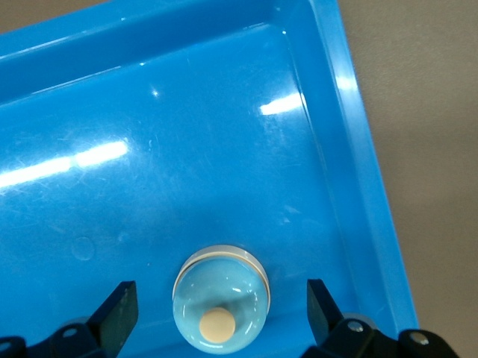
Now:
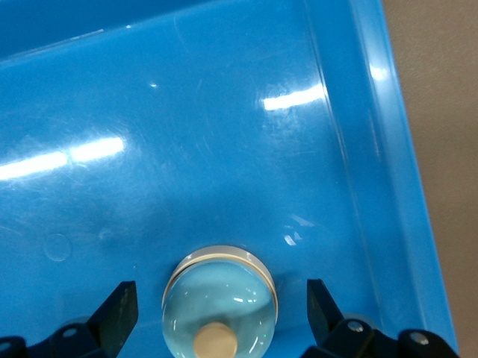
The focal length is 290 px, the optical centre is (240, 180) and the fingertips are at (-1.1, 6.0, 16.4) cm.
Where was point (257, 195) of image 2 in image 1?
[251, 201]
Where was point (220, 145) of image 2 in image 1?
[219, 160]
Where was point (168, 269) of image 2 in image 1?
[177, 265]
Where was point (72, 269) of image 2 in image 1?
[97, 267]
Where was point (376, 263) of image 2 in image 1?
[353, 257]
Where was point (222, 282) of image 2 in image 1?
[222, 275]
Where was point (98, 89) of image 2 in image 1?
[114, 114]
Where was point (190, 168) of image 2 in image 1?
[194, 180]
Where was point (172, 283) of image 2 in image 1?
[180, 277]
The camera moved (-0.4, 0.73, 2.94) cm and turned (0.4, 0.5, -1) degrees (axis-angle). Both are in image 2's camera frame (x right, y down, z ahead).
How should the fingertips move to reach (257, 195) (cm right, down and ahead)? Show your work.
Match in image 1: (251, 201)
Lens distortion: small
Corrected for the turn = (251, 201) rotated by (-0.4, -0.5, 1) degrees = (248, 203)
Parallax in x = 248 - 257 = -9 px, too small to triangulate
Depth by eye: about 16.3 cm
Right of the camera = (x - centre x) * depth / focal length = (257 - 240) * 16.3 / 290 = 1.0 cm
Down from the camera = (y - centre y) * depth / focal length = (195 - 180) * 16.3 / 290 = 0.8 cm
From the fingertips = (right, down, depth) - fingertips = (1.0, 0.8, 16.3) - (-1.1, 6.0, 16.4) = (2.1, -5.2, -0.1) cm
Would closing now pinch that exact spot? no
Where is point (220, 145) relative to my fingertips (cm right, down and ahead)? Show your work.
Match in image 1: (219, 160)
Lens distortion: small
Corrected for the turn = (219, 160) rotated by (-0.4, -0.5, 1) degrees = (217, 162)
Parallax in y = 162 - 145 = 17 px
Pixels from centre = 162 - 180 = -18 px
Depth = (focal length * move down - pixels from centre * move ahead) / parallax = (290 * 0.73 - (-18) * 2.94) / 17 = (211.7 - (-52.92)) / 17 = 264.62 / 17 = 15.6 cm
Right of the camera = (x - centre x) * depth / focal length = (220 - 240) * 15.6 / 290 = -1.1 cm
Down from the camera = (y - centre y) * depth / focal length = (145 - 180) * 15.6 / 290 = -1.9 cm
From the fingertips = (right, down, depth) - fingertips = (-1.1, -1.9, 15.6) - (-1.1, 6.0, 16.4) = (0.0, -7.9, -0.8) cm
Would closing now pinch that exact spot? no
